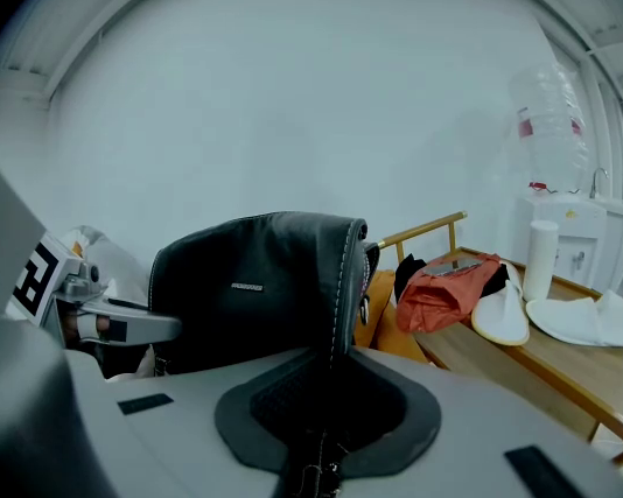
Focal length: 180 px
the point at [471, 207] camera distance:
0.53 meters
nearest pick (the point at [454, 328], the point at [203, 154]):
The point at [454, 328]
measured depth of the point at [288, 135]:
0.53 meters
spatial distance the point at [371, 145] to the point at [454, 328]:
0.69 meters
